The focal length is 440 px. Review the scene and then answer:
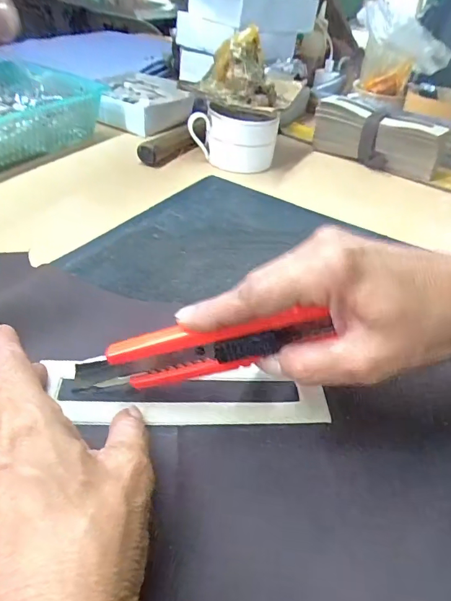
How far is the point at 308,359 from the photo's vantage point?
0.196m

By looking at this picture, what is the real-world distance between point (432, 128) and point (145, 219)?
1.210 ft

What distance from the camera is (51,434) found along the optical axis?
0.152 metres

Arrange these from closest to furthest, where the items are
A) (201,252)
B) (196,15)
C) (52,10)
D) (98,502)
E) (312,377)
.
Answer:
(98,502), (312,377), (201,252), (196,15), (52,10)

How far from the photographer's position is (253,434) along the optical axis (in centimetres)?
22.2

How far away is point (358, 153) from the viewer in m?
0.566

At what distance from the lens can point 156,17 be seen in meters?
1.896

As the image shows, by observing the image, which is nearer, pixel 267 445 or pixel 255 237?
pixel 267 445

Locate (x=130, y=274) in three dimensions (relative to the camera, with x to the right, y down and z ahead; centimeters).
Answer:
(-6.8, -1.9, 30.9)

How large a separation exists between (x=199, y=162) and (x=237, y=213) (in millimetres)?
166

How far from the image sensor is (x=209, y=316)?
20.1cm

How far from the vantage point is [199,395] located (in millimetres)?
234

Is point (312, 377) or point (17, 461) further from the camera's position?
point (312, 377)

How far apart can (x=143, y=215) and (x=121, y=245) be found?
0.047 metres

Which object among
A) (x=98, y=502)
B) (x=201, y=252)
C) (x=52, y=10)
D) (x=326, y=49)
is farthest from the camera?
(x=52, y=10)

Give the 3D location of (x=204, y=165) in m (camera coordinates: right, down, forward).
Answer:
(-0.025, -0.163, 0.523)

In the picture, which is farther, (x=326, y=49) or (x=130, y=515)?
(x=326, y=49)

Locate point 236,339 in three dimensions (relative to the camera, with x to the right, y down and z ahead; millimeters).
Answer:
(5, 19, 212)

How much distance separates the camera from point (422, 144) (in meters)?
0.519

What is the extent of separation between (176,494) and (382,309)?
0.121 metres

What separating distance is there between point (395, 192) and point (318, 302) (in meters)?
0.427

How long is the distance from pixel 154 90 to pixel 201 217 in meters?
0.349

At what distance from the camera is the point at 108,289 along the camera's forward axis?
29.5cm
